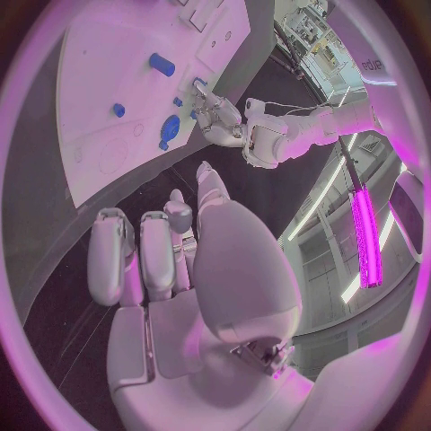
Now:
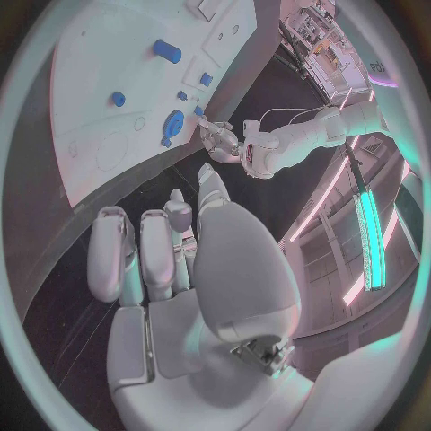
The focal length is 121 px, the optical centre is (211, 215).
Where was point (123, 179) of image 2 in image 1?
[124, 181]
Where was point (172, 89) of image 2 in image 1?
[168, 97]
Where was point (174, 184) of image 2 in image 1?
[173, 185]
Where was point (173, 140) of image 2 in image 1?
[170, 143]
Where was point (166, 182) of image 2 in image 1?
[165, 183]
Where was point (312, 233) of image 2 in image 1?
[311, 231]
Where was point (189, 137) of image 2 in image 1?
[185, 140]
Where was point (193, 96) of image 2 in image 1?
[188, 102]
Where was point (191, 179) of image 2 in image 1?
[190, 179]
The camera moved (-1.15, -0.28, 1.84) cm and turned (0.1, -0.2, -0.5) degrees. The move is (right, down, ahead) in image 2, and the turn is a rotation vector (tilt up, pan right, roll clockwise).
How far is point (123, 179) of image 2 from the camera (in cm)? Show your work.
Same point in image 1: (124, 181)
Lens distortion: too large to triangulate
Estimated depth ≈ 22.7 cm
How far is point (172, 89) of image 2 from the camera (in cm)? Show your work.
Same point in image 1: (168, 97)
Lens distortion: too large to triangulate
Estimated depth ≈ 17.5 cm
